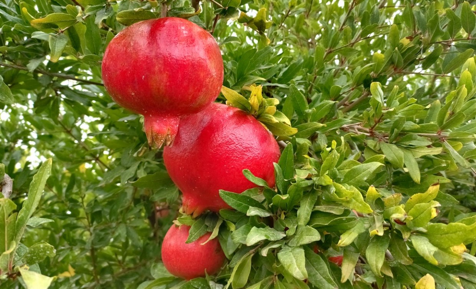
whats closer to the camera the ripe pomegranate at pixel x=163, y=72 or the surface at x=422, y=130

The ripe pomegranate at pixel x=163, y=72.

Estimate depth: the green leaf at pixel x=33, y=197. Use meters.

About 0.360 meters.

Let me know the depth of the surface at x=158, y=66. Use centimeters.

About 36.6 centimeters.

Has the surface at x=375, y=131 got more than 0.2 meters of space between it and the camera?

Yes.

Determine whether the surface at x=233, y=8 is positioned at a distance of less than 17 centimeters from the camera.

No.

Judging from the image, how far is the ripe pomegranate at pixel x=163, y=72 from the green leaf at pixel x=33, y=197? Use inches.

About 4.9 inches.

